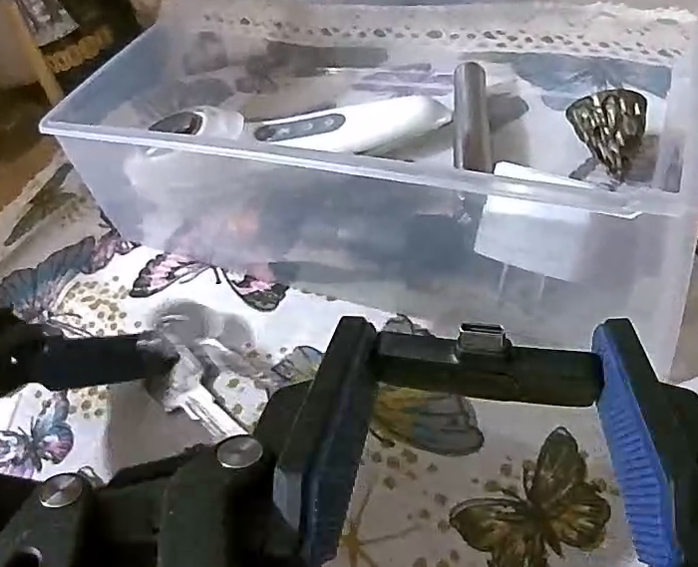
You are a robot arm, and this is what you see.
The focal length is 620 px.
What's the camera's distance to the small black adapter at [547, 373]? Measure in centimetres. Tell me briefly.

Along the camera's viewing axis, the small black adapter at [547, 373] is 11.4 cm out.

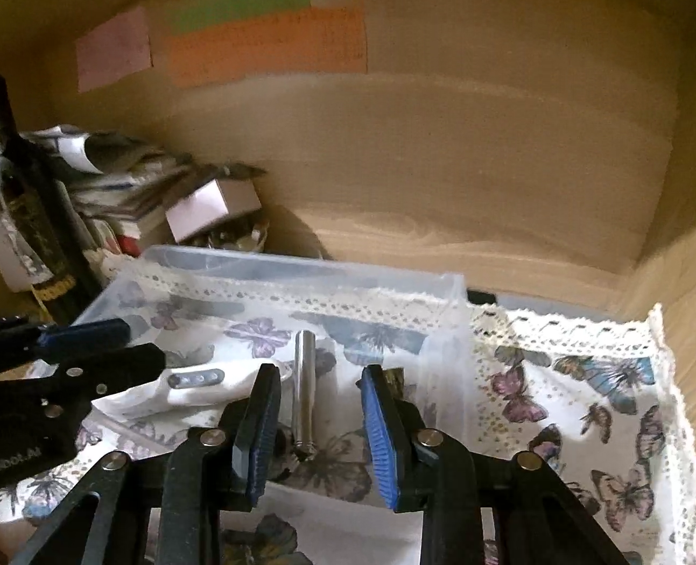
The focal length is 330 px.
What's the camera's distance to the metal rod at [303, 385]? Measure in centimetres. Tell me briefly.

Along the camera's viewing axis, the metal rod at [303, 385] is 21.8 cm out.

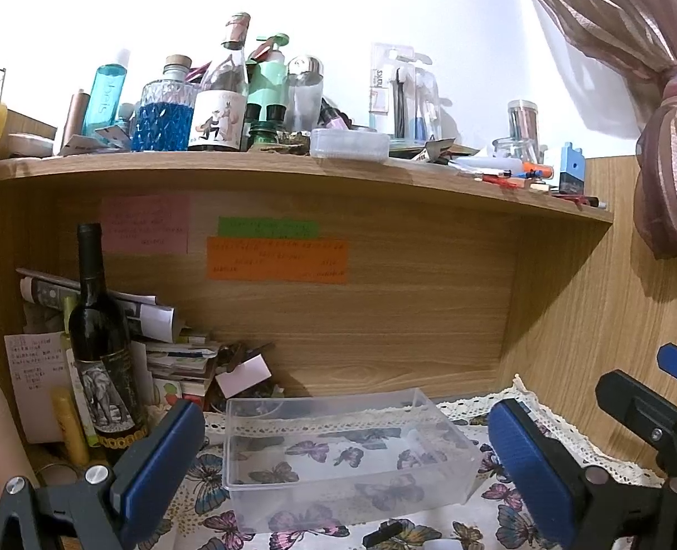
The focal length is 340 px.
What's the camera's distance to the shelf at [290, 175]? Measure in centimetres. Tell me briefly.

Along the camera's viewing axis, the shelf at [290, 175] is 28.7 cm out.

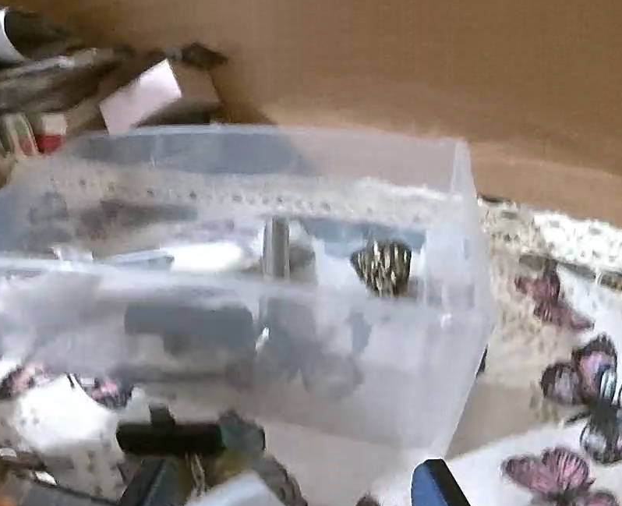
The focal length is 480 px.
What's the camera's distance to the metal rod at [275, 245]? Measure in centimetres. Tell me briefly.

Along the camera's viewing axis, the metal rod at [275, 245] is 28.2 cm out.

